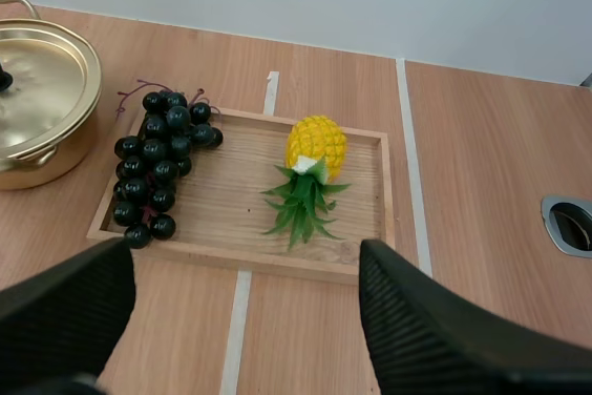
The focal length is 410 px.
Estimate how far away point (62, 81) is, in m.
0.362
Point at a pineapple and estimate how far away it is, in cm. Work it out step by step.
Pixel: (316, 144)
Edges: (302, 119), (307, 241)
Size in the image = √((307 - 302)² + (241 - 119)²) = 122 px
Real size ≈ 11.1 cm
Depth = focal length × real size / size in the image = 410 × 11.1 / 122 = 37.3 cm
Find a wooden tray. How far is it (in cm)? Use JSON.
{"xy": [226, 216], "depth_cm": 37.1}
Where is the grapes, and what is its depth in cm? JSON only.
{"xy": [159, 165], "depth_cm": 33.7}
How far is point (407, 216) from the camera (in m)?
0.404
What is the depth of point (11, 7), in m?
0.511
